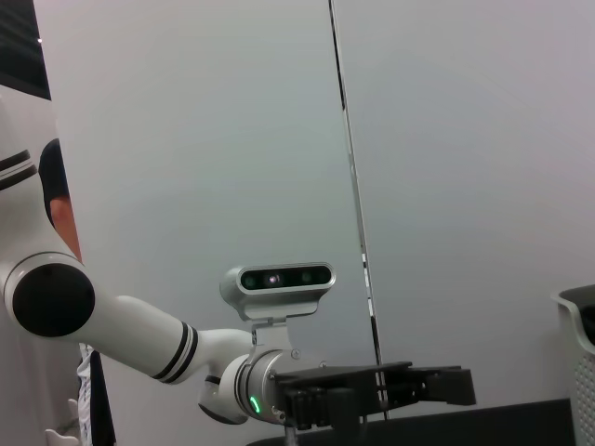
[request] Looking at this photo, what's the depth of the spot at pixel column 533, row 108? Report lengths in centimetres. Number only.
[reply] 74.2
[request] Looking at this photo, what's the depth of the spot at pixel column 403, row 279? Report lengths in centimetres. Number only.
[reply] 75.4
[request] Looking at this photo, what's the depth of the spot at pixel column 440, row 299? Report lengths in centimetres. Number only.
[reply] 75.4
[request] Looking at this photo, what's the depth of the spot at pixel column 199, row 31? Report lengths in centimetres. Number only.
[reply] 74.2
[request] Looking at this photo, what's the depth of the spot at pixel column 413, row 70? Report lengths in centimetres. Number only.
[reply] 73.2
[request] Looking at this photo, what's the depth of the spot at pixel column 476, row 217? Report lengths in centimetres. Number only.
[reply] 74.7
